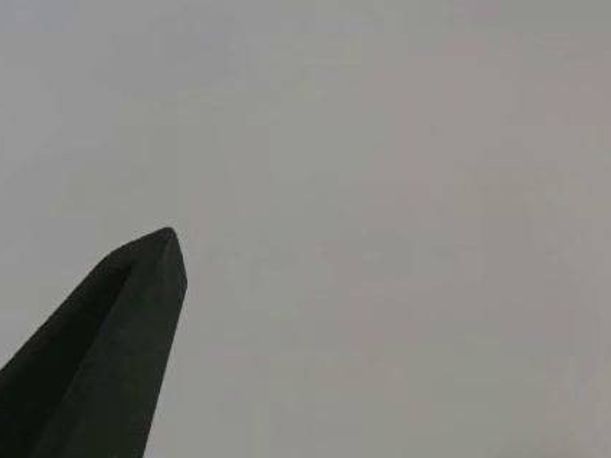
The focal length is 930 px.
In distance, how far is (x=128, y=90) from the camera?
1.136ft

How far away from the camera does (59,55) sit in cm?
37.3

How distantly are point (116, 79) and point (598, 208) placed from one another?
184 millimetres

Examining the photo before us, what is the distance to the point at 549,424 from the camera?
0.685 feet

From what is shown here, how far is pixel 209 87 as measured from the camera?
1.115ft

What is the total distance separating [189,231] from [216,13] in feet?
0.418

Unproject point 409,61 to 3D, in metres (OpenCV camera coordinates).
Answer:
(0.038, -0.059, 0.332)

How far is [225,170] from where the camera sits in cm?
30.2

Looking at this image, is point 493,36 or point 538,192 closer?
point 538,192

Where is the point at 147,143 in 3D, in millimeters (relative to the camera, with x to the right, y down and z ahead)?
(-50, -28, 320)

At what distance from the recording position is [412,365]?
0.752ft

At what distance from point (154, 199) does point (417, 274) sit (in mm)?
90

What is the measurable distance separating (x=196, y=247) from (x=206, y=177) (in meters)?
0.032

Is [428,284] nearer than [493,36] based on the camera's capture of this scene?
Yes

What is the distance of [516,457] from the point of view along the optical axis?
0.204 metres

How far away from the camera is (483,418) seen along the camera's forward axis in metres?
0.213

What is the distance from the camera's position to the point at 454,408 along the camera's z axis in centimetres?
21.7

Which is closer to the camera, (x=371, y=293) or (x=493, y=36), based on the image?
(x=371, y=293)

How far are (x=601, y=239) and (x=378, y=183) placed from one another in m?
0.071

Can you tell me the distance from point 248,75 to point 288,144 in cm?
4.6

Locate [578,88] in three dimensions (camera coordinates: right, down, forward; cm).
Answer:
(9.1, -4.7, 30.3)
